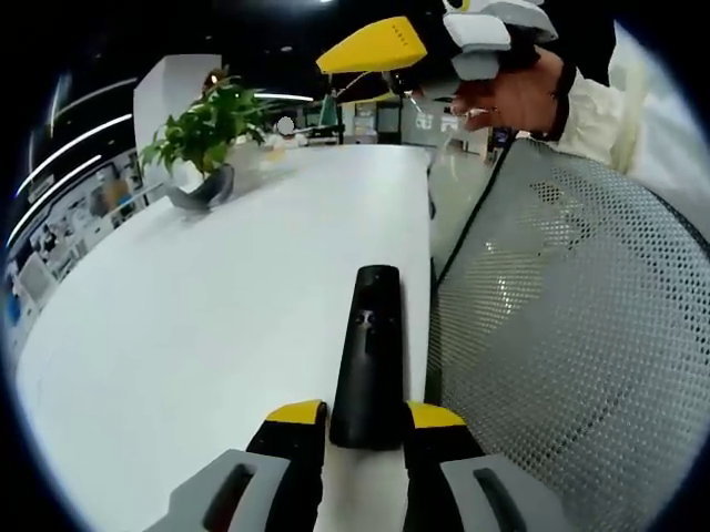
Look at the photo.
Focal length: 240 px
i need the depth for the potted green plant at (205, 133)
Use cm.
I'd say 35.7 centimeters.
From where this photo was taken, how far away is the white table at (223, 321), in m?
Roughly 0.175 meters from the viewpoint.
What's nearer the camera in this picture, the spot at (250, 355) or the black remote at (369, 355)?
Closer: the black remote at (369, 355)
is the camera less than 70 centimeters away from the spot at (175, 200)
Yep.
